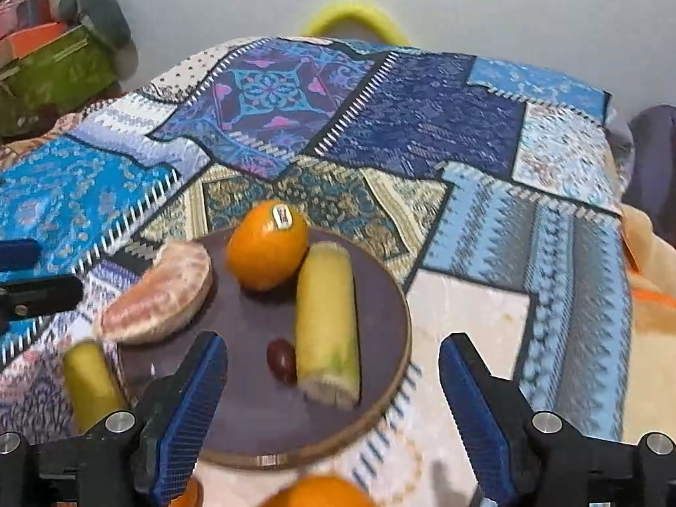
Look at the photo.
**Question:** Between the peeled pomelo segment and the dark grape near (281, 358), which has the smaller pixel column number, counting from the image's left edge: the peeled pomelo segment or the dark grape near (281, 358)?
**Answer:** the peeled pomelo segment

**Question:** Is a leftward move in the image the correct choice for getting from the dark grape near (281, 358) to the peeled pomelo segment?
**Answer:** yes

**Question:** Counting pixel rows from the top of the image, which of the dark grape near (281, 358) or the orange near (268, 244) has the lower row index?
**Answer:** the orange

